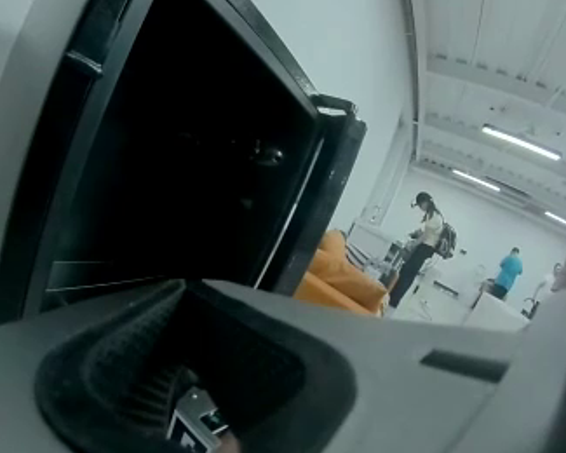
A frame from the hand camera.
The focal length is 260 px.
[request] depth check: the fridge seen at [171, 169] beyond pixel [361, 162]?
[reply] no
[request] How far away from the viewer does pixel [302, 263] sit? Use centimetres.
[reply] 43.4
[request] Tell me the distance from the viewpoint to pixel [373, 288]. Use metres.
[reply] 1.262
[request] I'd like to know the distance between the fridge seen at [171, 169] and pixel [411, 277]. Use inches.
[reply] 138.5
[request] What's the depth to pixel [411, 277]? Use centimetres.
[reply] 340.1
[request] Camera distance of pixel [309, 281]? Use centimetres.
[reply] 133.6
